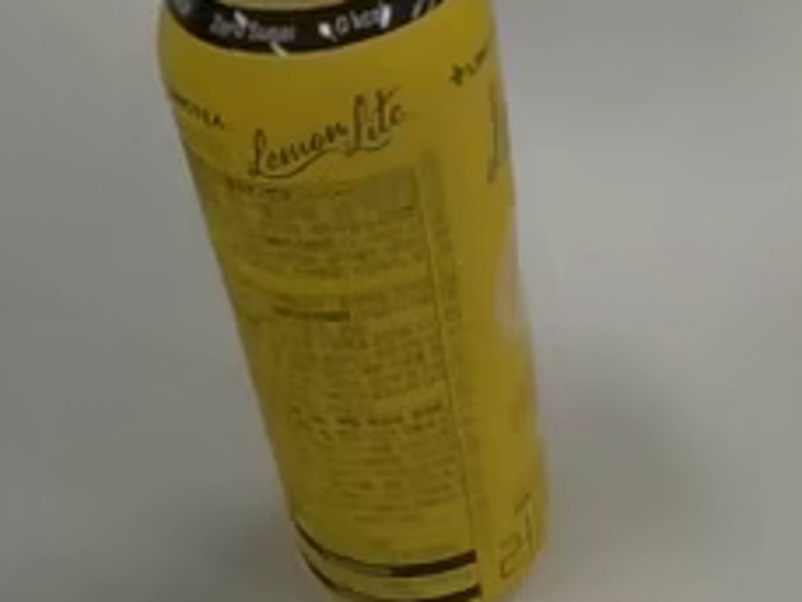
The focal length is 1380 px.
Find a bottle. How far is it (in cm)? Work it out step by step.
Position in the image: (337, 99)
Edge pixels: (198, 188), (506, 141)
Apparent span = sqrt((506 - 198)^2 + (188 - 141)^2) = 312 px
True span ≈ 5.8 cm
Distance = focal length * true span / apparent span = 1380 * 5.8 / 312 = 25.7 cm
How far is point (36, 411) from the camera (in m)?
0.395
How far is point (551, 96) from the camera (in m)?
0.506
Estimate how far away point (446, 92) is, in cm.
24.3
